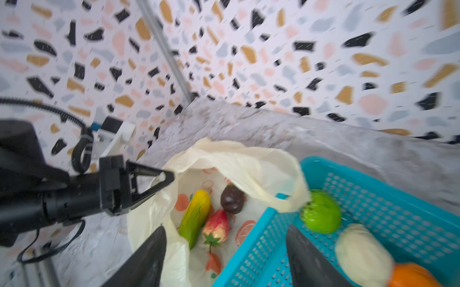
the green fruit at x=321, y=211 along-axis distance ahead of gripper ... 14.2 cm
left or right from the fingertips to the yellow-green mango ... left
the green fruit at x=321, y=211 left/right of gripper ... right
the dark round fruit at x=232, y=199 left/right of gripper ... right
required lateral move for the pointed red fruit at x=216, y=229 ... left
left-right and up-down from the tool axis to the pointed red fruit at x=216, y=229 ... left: 1.9 cm; down: 21.7 cm
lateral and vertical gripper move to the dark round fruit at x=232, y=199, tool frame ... right: 1.7 cm; down: 18.8 cm
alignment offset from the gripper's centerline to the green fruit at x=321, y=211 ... right: 17.3 cm; down: 14.7 cm
